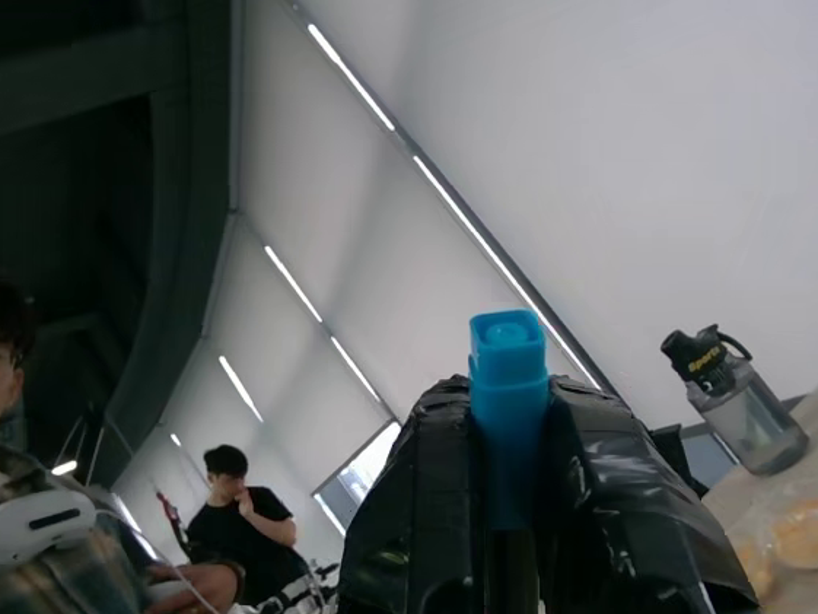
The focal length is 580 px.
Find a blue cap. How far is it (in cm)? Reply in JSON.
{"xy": [506, 358], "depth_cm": 7.7}
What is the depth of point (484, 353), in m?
0.078
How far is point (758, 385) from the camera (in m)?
0.655
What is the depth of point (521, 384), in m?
0.078
